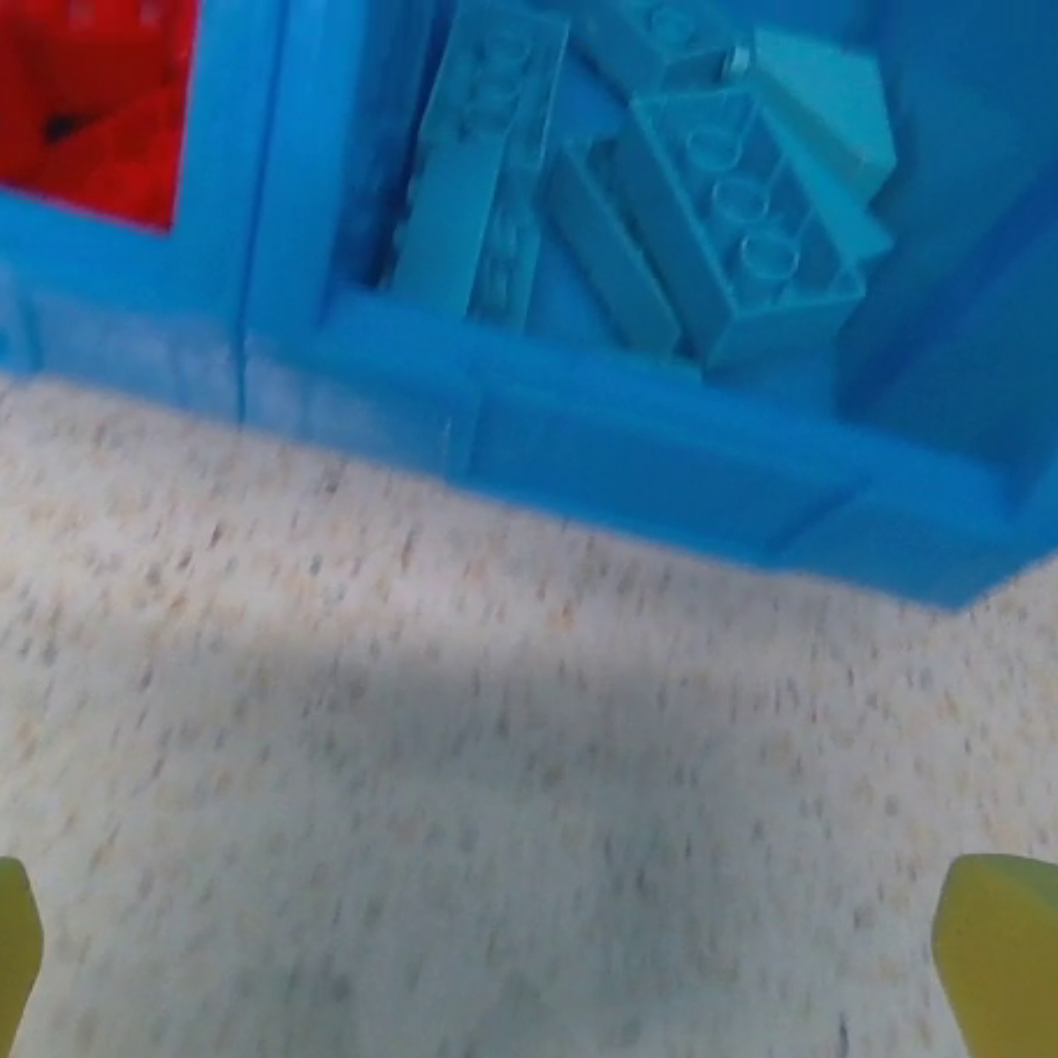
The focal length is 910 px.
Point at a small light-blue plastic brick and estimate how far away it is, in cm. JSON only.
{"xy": [762, 284], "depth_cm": 19.0}
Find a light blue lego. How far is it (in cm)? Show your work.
Position in the image: (643, 45)
Edges: (578, 48), (734, 48)
Size in the image = 734 - 578 = 156 px
Physical size ≈ 4.8 cm
Depth = focal length · physical size / size in the image = 910 · 4.8 / 156 = 28.0 cm
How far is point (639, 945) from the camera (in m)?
0.171
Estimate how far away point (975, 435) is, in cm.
17.9
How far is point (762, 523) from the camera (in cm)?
17.6
